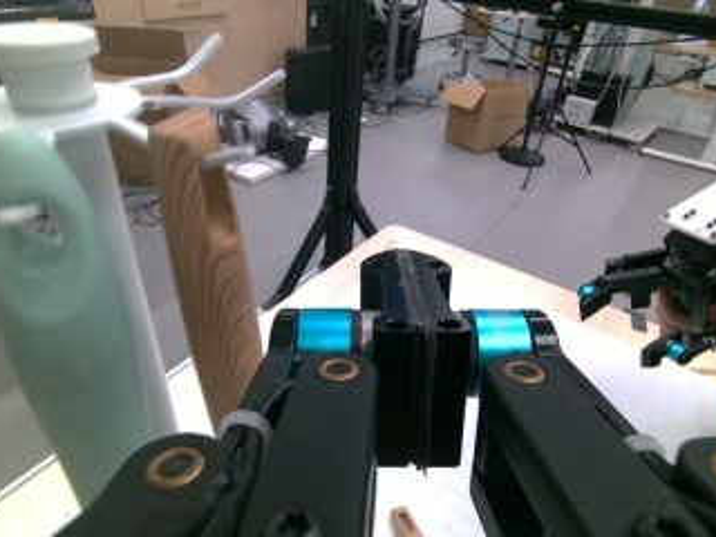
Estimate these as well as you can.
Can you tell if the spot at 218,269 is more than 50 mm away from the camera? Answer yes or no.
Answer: yes
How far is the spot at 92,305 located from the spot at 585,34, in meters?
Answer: The spot at 92,305 and the spot at 585,34 sit about 4.011 m from each other.
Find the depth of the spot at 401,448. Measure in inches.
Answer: The spot at 401,448 appears at a camera distance of 3.4 in.
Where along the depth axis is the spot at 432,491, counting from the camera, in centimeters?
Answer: The spot at 432,491 lies at roughly 48.7 cm from the camera.
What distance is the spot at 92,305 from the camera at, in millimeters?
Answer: From the lens, the spot at 92,305 is about 96 mm away.
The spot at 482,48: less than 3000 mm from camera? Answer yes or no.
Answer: no
